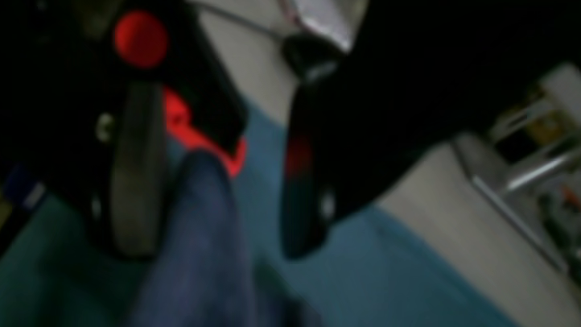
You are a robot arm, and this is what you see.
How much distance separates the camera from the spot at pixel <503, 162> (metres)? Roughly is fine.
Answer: 1.07 m
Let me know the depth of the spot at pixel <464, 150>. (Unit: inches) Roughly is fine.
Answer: 32 in
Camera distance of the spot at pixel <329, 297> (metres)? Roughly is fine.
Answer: 0.21 m
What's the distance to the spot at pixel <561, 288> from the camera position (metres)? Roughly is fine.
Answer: 0.67 m
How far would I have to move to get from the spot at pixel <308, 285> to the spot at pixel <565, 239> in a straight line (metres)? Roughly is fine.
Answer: 0.84 m
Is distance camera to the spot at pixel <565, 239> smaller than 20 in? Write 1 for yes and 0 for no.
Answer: 0
